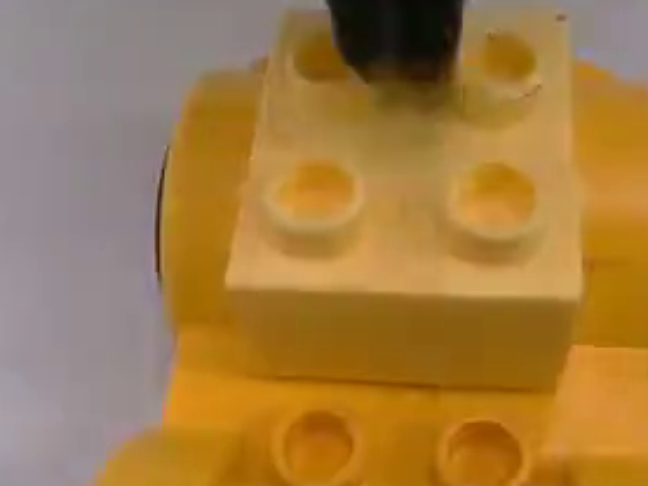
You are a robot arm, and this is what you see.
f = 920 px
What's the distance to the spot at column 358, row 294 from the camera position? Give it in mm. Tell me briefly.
85 millimeters from the camera.
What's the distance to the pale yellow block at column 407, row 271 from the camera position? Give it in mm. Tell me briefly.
85 millimeters from the camera.
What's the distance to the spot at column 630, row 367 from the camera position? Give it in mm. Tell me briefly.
97 millimeters from the camera.
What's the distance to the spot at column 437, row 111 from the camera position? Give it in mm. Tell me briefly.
92 millimeters from the camera.
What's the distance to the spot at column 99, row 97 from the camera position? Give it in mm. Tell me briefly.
147 millimeters from the camera.
